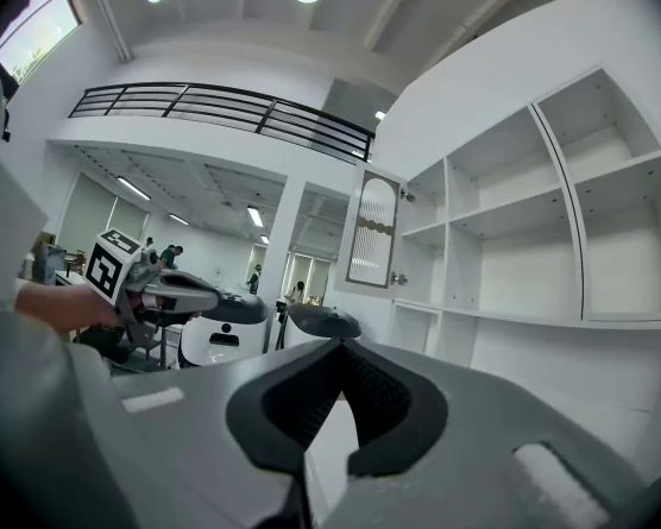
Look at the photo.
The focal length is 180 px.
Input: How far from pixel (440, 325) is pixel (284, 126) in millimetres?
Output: 2687 millimetres
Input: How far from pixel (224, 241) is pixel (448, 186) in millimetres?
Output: 5687 millimetres
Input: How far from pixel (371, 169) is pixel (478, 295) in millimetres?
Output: 757 millimetres
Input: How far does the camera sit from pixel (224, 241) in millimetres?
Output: 4945 millimetres
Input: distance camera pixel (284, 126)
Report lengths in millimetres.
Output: 1987 millimetres
